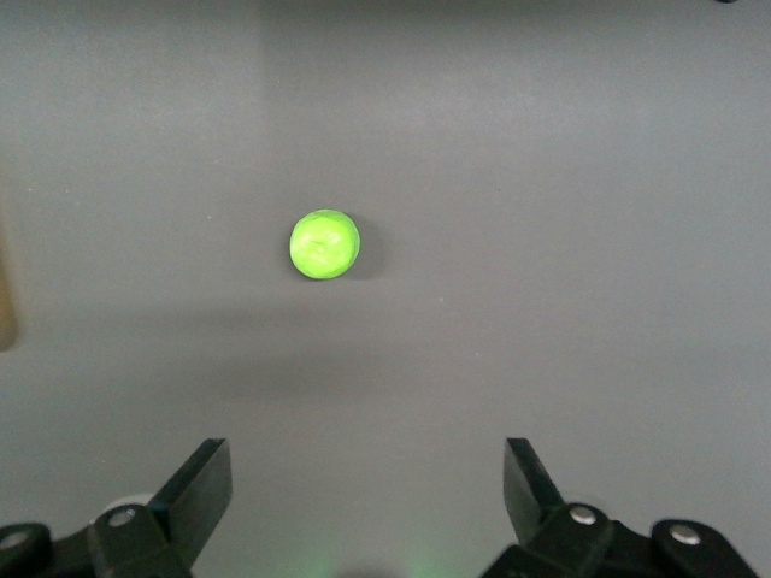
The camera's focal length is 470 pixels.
1. How about the apple, does it exceed 6 inches across? Yes or no?
No
